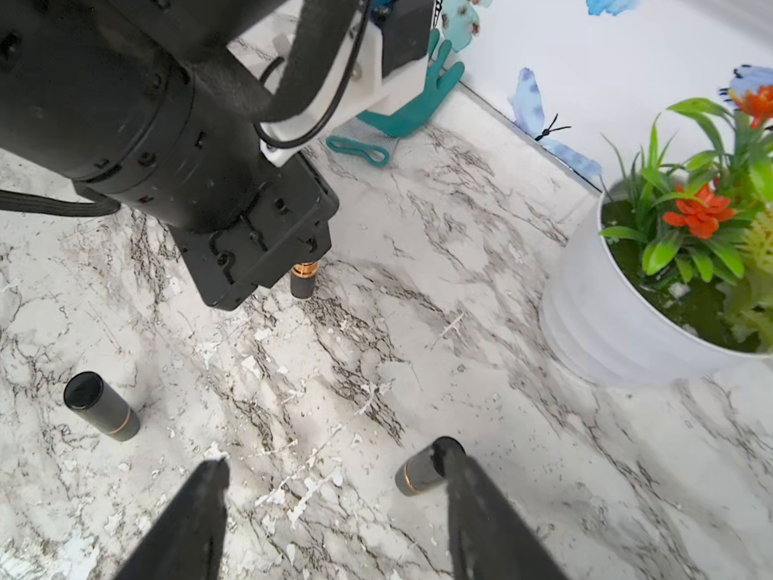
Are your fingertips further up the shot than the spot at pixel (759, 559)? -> Yes.
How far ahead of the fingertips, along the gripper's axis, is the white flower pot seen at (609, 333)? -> About 162 millimeters along the axis.
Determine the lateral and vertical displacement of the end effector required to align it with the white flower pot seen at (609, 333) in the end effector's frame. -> Move 182 millimeters right and 85 millimeters down.
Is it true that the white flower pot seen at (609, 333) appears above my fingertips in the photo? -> Yes.
